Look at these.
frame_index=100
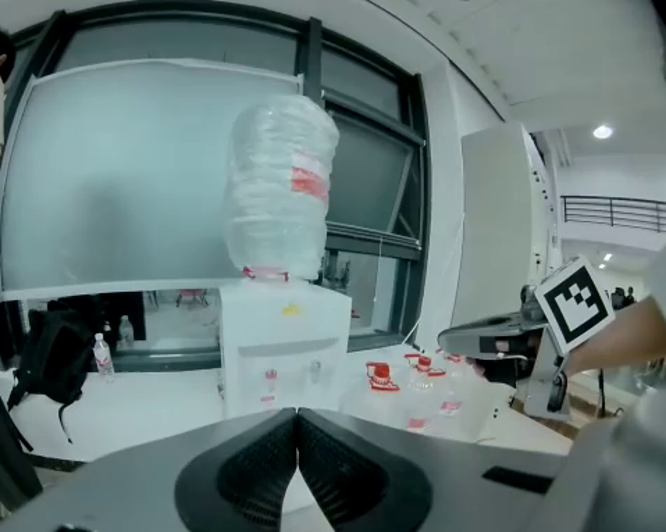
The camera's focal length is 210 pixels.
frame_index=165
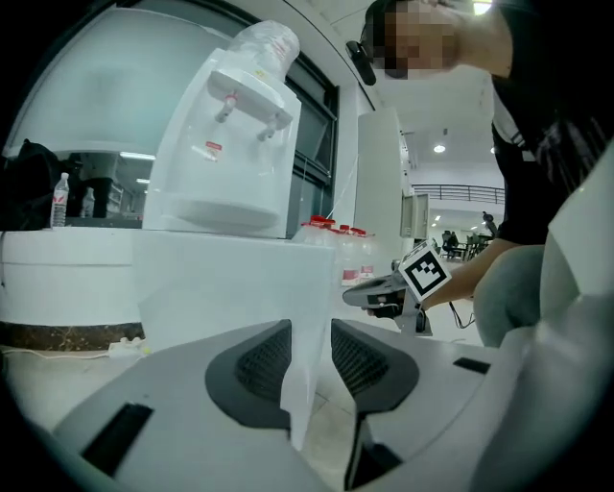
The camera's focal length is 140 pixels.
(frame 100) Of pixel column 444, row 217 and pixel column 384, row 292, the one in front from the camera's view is pixel column 444, row 217.
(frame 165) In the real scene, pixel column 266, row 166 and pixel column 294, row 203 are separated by 1.18 m, point to point.
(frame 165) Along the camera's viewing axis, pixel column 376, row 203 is 1.19 m out.
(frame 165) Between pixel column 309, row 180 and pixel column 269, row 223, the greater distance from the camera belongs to pixel column 309, row 180.
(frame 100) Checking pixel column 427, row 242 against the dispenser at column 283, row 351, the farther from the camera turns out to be pixel column 427, row 242.
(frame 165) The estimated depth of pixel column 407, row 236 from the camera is 1.24 m.
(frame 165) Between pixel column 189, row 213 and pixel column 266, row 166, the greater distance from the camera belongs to pixel column 266, row 166.
